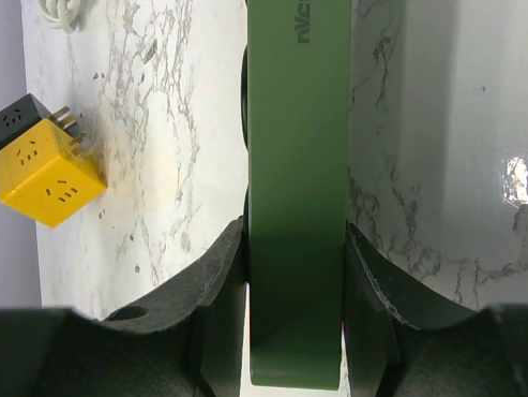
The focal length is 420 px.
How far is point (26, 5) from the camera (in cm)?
60.7
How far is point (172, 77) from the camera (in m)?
0.269
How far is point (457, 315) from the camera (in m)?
0.070
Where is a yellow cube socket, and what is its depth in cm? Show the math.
Position in the image: (44, 179)
Edges: (16, 140), (71, 215)
Size in pixels = √((71 - 16)² + (215 - 140)²) = 93 px
Actual size ≈ 7.9 cm
Depth = focal length × actual size / size in pixels = 420 × 7.9 / 93 = 35.7 cm
